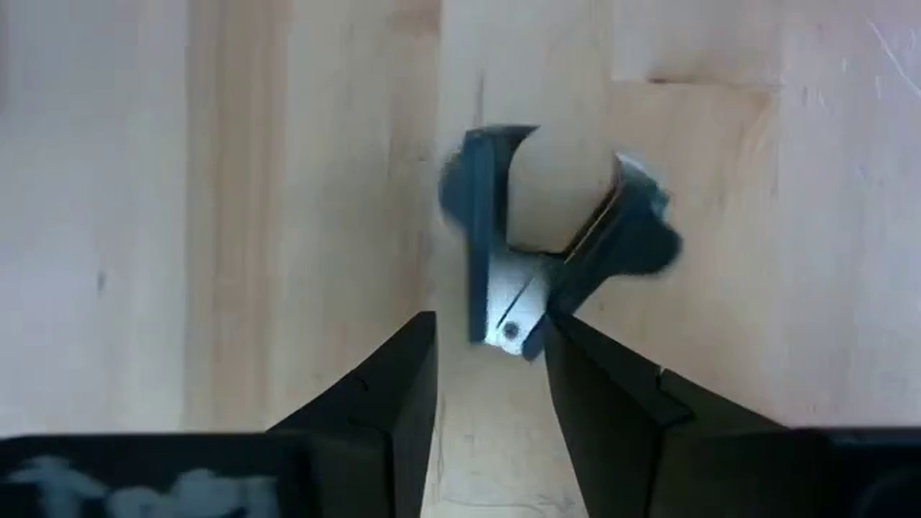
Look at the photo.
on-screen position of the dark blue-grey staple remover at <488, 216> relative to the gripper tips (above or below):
above
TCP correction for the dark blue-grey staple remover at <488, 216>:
left: 0.003 m, up: 0.022 m
